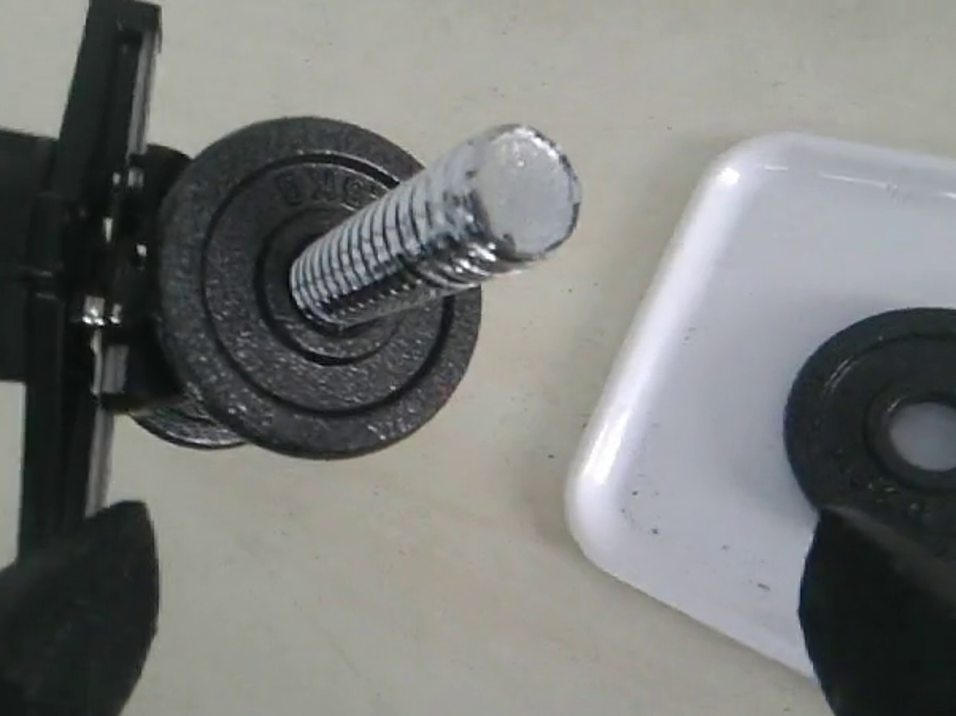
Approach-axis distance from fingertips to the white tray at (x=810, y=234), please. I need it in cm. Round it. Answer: 21 cm
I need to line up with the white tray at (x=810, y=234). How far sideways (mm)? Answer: 134 mm right
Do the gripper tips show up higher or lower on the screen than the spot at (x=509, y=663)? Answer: higher
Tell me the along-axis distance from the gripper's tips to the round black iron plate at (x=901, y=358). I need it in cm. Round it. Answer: 15 cm
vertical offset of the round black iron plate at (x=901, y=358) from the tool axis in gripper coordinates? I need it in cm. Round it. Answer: 3 cm down
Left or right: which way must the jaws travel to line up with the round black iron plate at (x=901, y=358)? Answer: right
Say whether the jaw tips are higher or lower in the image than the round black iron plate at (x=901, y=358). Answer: lower
